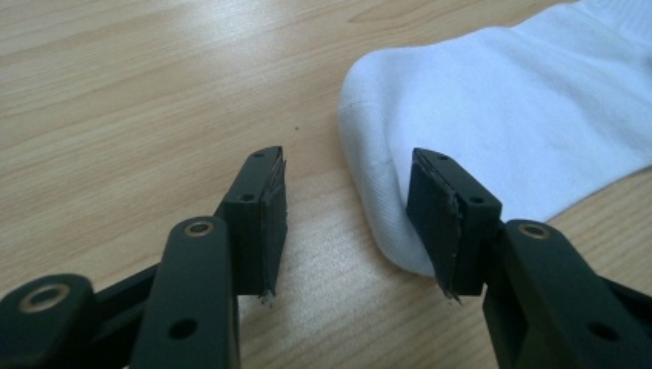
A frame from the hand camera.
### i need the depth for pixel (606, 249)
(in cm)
Approximately 10.8 centimetres.

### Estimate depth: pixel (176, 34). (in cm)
14.6 centimetres from the camera.

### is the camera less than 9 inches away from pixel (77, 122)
Yes.

